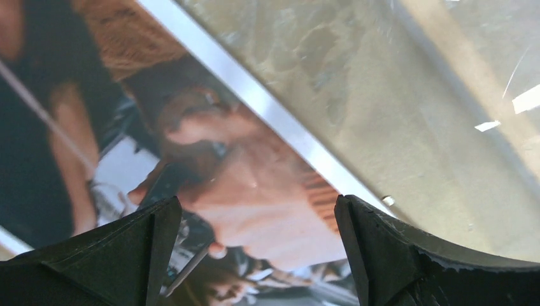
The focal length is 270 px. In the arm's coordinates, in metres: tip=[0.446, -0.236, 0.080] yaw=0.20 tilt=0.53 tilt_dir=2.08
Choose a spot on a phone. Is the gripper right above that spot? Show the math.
Phone: at (195, 233)
Going straight down, the gripper lands at: (277, 163)
Error right in the image ≈ -0.072 m
Error up in the image ≈ -0.069 m
Image right, in the arm's axes = (cos(yaw), sin(yaw)) = (cos(0.20), sin(0.20)) = (0.980, 0.199)
Image up, in the arm's axes = (-sin(yaw), cos(yaw)) = (-0.199, 0.980)
Move = error right * image right + error up * image up = -0.072 * (0.980, 0.199) + (-0.069) * (-0.199, 0.980) = (-0.057, -0.082) m
New position = tip + move = (0.446, -0.236) + (-0.057, -0.082) = (0.389, -0.318) m
Length of the move = sqrt((-0.057)^2 + (-0.082)^2) = 0.100 m
Lined up (within 0.02 m)? 0.100 >= 0.02, so no
